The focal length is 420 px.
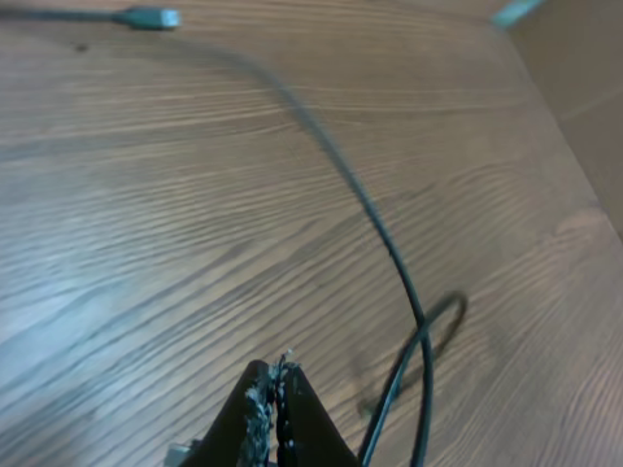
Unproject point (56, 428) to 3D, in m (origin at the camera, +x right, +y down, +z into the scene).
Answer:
(-0.123, 0.094, 0.192)

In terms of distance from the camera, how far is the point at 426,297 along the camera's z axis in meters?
0.40

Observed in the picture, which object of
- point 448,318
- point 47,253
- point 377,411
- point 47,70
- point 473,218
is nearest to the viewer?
point 47,253

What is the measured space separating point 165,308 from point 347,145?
240 mm

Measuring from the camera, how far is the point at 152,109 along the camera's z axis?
28.8 cm

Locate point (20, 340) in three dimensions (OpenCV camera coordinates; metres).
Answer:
(-0.143, 0.053, 0.195)

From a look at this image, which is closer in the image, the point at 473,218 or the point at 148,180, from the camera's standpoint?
the point at 148,180

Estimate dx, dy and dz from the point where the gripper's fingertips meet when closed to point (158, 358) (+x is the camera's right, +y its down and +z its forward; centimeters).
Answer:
(-7.8, 3.7, 13.8)

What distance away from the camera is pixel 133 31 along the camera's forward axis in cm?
30.1

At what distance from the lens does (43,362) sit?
0.20 meters

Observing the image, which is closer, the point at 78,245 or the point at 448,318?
the point at 78,245

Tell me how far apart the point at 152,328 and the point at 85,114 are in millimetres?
142

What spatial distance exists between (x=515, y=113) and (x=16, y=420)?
763mm

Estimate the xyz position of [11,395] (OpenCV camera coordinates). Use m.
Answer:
(-0.141, 0.076, 0.186)

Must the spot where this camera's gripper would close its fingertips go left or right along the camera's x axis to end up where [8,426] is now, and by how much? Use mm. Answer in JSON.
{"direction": "left", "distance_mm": 131}

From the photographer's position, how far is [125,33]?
296 millimetres

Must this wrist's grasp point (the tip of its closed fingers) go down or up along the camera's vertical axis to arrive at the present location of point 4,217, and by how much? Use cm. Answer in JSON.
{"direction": "up", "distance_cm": 4.2}

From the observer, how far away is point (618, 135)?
0.78 meters

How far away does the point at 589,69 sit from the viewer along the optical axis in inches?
30.74

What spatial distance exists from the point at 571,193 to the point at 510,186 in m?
0.21

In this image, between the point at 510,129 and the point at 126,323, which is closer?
the point at 126,323

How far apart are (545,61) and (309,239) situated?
0.73 metres

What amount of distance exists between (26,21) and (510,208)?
21.93 inches

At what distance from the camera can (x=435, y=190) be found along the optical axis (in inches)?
18.75

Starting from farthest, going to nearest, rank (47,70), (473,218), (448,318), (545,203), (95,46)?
(545,203), (473,218), (448,318), (95,46), (47,70)

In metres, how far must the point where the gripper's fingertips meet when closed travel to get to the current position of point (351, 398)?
0.23

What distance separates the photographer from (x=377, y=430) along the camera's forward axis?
1.017 ft
